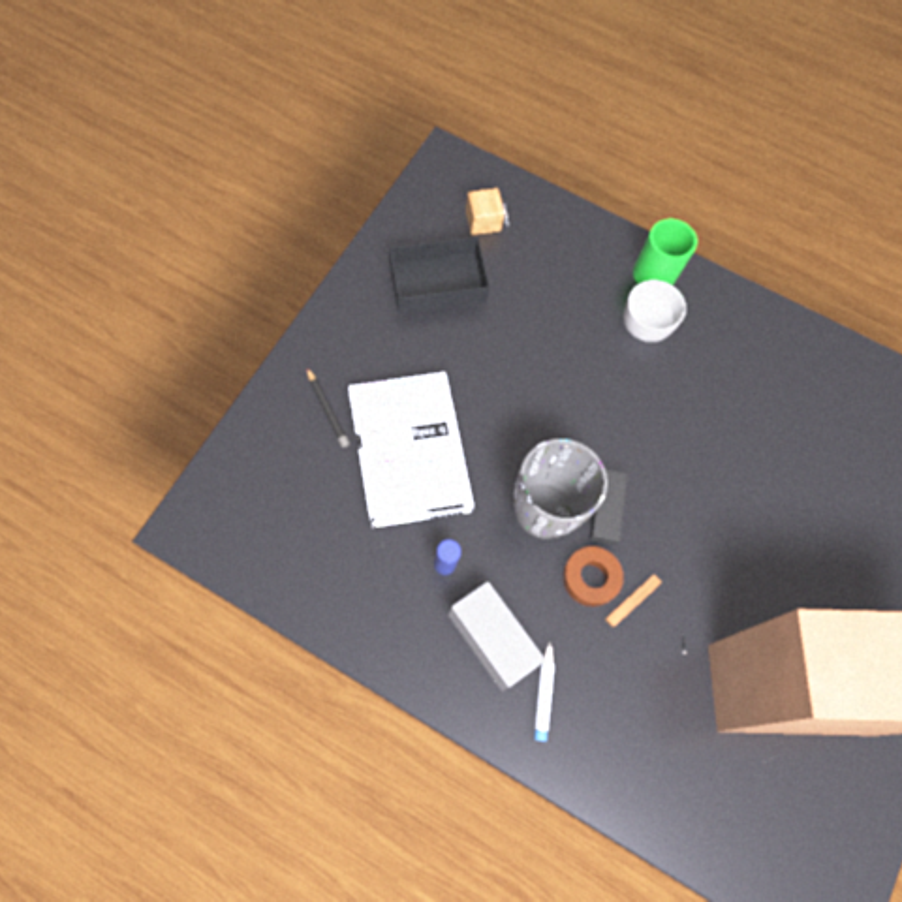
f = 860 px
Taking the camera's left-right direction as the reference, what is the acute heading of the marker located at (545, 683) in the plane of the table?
82°
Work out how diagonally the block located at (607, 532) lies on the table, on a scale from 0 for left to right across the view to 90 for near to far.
79°
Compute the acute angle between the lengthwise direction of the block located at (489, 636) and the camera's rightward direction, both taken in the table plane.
54°
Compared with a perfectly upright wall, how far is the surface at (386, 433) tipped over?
90°
